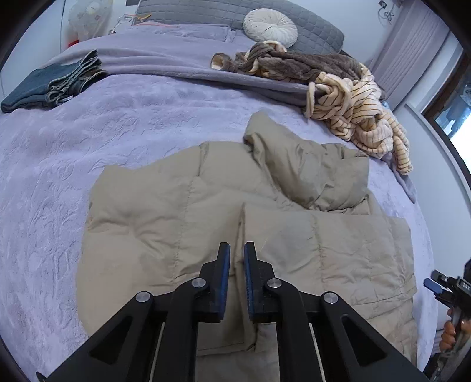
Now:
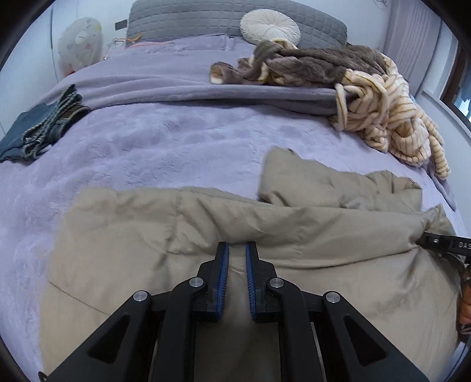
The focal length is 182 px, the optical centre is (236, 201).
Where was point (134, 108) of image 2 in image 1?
[150, 78]
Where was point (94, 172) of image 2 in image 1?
[122, 114]
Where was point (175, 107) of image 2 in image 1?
[183, 82]
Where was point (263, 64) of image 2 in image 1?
[255, 60]
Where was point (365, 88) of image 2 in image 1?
[333, 87]
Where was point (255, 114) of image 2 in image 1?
[242, 96]
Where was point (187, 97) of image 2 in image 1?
[193, 76]
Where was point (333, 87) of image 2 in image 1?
[307, 84]
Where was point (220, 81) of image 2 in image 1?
[219, 68]
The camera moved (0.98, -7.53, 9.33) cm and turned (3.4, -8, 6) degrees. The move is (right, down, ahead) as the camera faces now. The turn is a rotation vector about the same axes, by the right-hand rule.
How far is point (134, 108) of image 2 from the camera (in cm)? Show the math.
In image 1: (150, 78)
Lens distortion: too large to triangulate
Depth by eye: about 27.6 cm
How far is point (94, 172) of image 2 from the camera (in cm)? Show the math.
In image 1: (122, 114)
Lens distortion: too large to triangulate
Depth by eye: about 17.5 cm
